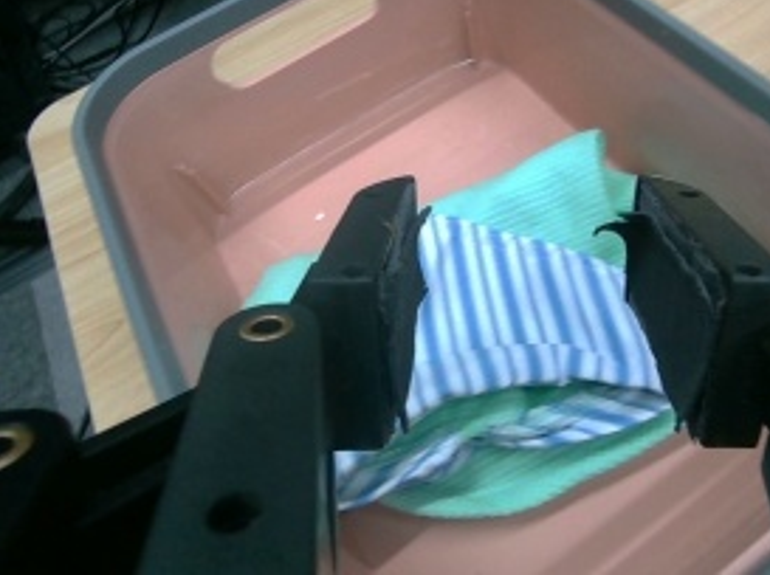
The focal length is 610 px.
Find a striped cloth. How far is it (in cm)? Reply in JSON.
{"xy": [526, 322], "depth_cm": 21.7}
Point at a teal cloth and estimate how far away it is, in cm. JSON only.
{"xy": [562, 193], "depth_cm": 23.9}
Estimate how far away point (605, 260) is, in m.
0.23
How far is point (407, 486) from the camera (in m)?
0.20
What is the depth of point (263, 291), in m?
0.23
